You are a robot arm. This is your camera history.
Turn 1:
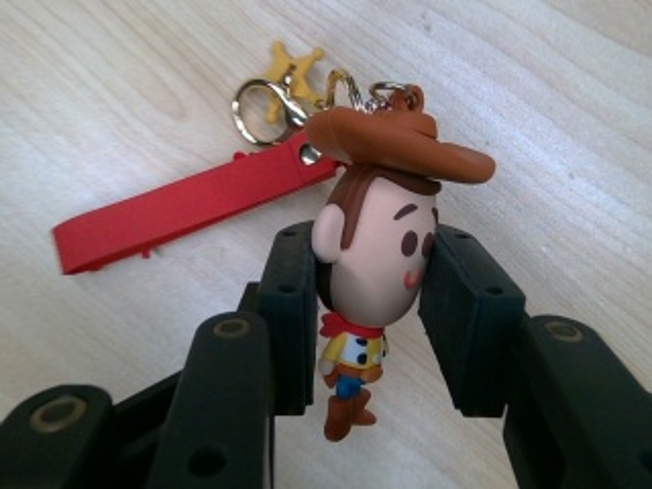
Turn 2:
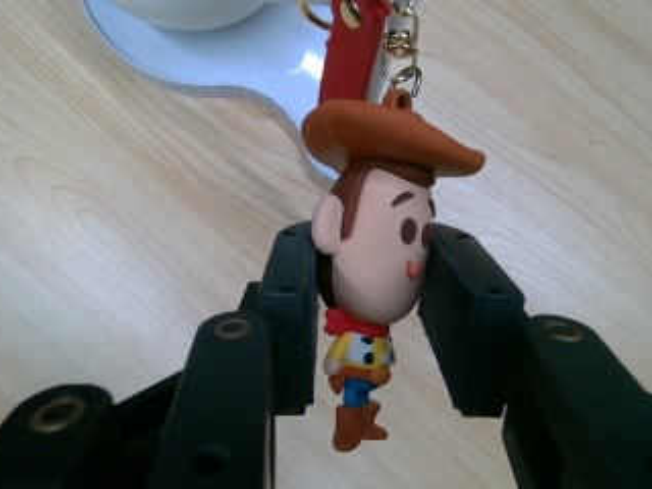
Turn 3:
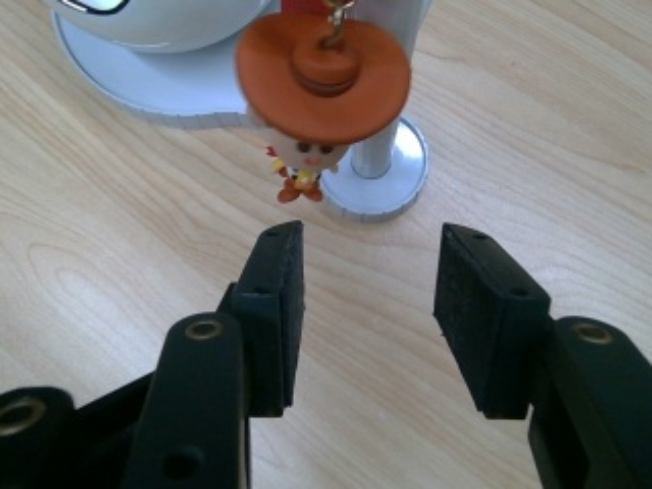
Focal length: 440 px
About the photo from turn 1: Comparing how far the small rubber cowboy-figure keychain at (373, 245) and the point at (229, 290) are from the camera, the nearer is the small rubber cowboy-figure keychain at (373, 245).
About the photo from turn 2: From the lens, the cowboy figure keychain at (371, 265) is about 9.1 cm away.
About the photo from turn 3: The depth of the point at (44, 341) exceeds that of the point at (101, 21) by 4.1 cm.
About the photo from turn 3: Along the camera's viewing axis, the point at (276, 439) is 21.3 cm out.
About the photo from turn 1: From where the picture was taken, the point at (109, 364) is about 16.6 cm away.
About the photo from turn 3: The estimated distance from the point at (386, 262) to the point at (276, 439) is 10.2 cm.
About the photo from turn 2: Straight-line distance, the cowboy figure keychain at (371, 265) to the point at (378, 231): 0.7 cm.
